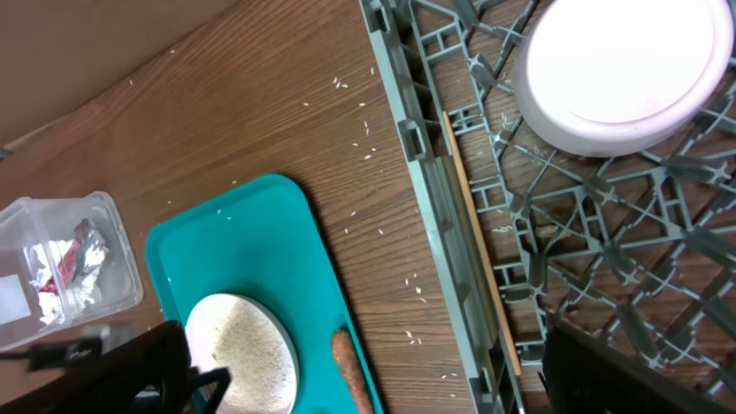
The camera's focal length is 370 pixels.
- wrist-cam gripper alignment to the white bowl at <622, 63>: 14.3 cm right, then 5.7 cm up.
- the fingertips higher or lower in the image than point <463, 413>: Higher.
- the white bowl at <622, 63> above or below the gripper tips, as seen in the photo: Above.
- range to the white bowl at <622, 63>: 20.6 cm.
